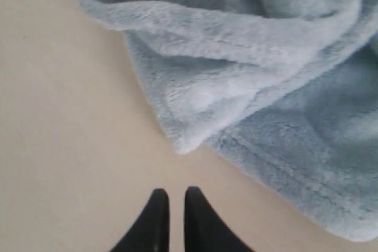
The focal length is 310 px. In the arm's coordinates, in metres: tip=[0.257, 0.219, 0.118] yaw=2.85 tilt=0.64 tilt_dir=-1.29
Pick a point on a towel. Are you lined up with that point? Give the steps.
Towel: at (277, 103)
Where the gripper would land, going straight down: (231, 197)
Error right in the picture ≈ 0.036 m
Error up in the picture ≈ 0.066 m
Picture right, in the arm's axes = (cos(yaw), sin(yaw)) = (cos(2.85), sin(2.85)) = (-0.958, 0.287)
Picture up, in the arm's axes = (-sin(yaw), cos(yaw)) = (-0.287, -0.958)
Move = error right · picture right + error up · picture up = 0.036 · (-0.958, 0.287) + 0.066 · (-0.287, -0.958) = (-0.053, -0.053) m
Target = tip + move = (0.257, 0.219) + (-0.053, -0.053) = (0.204, 0.166) m
Length of the move = √((-0.053)² + (-0.053)²) = 0.075 m
Lined up (within 0.02 m)? 0.075 ≥ 0.02, so no
